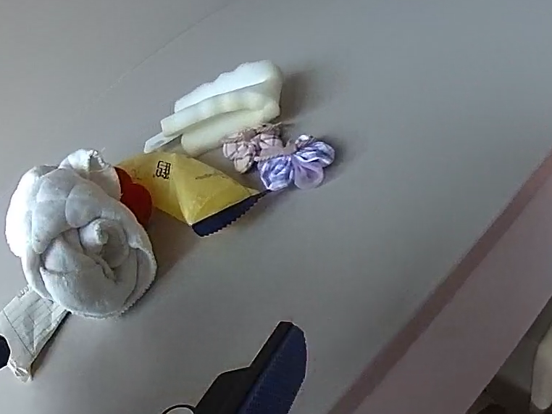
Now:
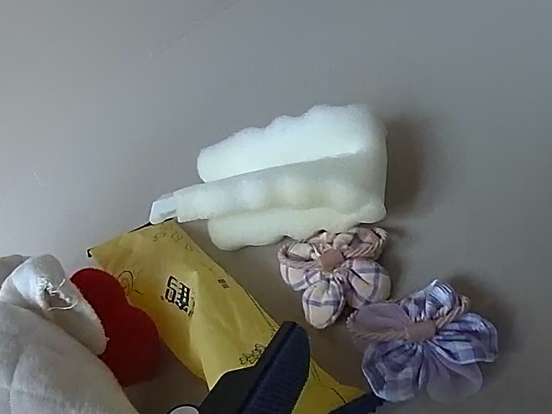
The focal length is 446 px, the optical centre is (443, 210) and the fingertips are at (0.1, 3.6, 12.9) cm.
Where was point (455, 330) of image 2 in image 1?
[308, 149]
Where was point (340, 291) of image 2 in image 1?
[253, 149]
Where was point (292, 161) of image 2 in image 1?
[228, 90]
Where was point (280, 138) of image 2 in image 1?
[222, 83]
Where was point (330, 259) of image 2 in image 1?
[248, 135]
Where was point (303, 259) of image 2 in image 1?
[235, 141]
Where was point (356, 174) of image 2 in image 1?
[263, 88]
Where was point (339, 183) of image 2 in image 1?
[252, 92]
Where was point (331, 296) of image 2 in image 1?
[248, 152]
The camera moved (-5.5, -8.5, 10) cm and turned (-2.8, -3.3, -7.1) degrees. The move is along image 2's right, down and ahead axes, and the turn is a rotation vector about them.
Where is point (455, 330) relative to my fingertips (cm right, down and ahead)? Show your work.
Same point in image 1: (308, 149)
Lens distortion: small
With the camera's turn undone = (308, 149) rotated by (2.8, 3.3, 7.1) degrees = (344, 113)
Parallax in y = 113 - 330 = -217 px
Pixels from centre = 113 - 210 = -97 px
Depth = (focal length * move down - pixels from centre * move ahead) / parallax = (446 * (-8.5) - (-97) * 10) / (-217) = (-3791 - (-970)) / (-217) = -2821 / (-217) = 13.0 cm
Right of the camera = (x - centre x) * depth / focal length = (455 - 443) * 13.0 / 446 = 0.3 cm
Down from the camera = (y - centre y) * depth / focal length = (330 - 210) * 13.0 / 446 = 3.5 cm
From the fingertips = (right, down, depth) - fingertips = (0.3, 3.5, 13.0) - (0.1, 3.6, 12.9) = (0.2, -0.1, 0.1) cm
If I closed now, would that point be between the fingertips? yes
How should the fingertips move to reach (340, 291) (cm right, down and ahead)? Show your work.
Same point in image 1: (253, 149)
Lens distortion: large, but it mostly cancels out here
With the camera's turn undone = (253, 149) rotated by (2.8, 3.3, 7.1) degrees = (291, 107)
Parallax in y = 107 - 291 = -184 px
Pixels from centre = 107 - 210 = -103 px
Depth = (focal length * move down - pixels from centre * move ahead) / parallax = (446 * (-8.5) - (-103) * 10) / (-184) = (-3791 - (-1030)) / (-184) = -2761 / (-184) = 15.0 cm
Right of the camera = (x - centre x) * depth / focal length = (340 - 443) * 15.0 / 446 = -3.5 cm
Down from the camera = (y - centre y) * depth / focal length = (291 - 210) * 15.0 / 446 = 2.7 cm
From the fingertips = (right, down, depth) - fingertips = (-3.5, 2.7, 15.0) - (0.1, 3.6, 12.9) = (-3.6, -0.9, 2.1) cm
If I closed now, would that point be between the fingertips? no
